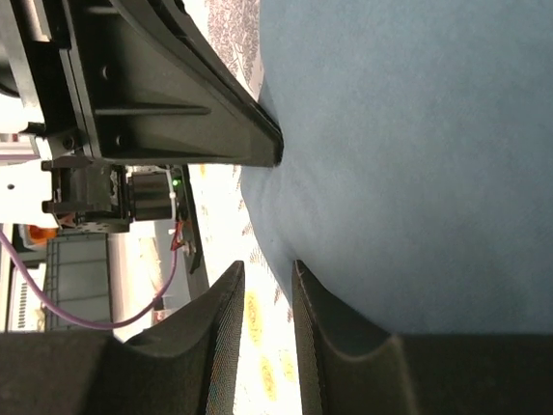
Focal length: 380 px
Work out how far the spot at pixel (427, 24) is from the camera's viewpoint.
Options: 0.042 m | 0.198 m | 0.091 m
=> 0.091 m
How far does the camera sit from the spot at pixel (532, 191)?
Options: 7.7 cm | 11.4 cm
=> 7.7 cm
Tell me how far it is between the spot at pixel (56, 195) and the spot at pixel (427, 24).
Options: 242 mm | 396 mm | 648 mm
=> 396 mm
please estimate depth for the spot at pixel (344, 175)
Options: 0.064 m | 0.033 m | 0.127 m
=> 0.127 m
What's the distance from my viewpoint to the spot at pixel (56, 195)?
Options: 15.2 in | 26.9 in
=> 15.2 in
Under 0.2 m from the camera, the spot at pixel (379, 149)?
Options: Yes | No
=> Yes
